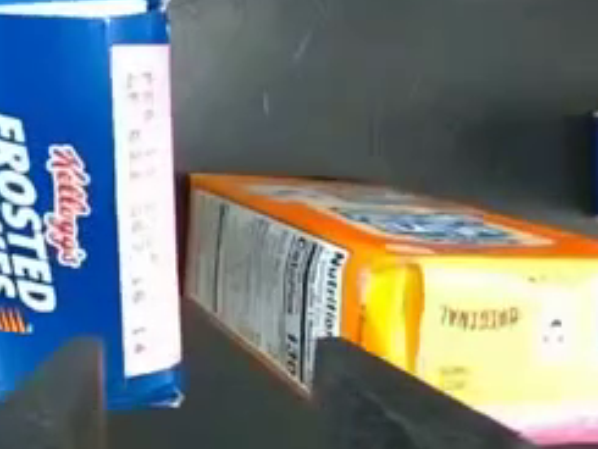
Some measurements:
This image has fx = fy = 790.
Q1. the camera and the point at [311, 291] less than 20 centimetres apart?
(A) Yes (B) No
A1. A

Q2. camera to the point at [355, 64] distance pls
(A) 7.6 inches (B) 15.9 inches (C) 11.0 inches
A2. C

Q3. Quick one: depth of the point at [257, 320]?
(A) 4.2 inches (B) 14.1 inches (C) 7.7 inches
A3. C

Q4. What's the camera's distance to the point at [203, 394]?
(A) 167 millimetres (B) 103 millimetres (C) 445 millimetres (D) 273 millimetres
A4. D

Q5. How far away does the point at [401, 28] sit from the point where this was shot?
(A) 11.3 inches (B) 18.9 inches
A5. A

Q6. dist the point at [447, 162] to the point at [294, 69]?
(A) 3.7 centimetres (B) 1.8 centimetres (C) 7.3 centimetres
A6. C

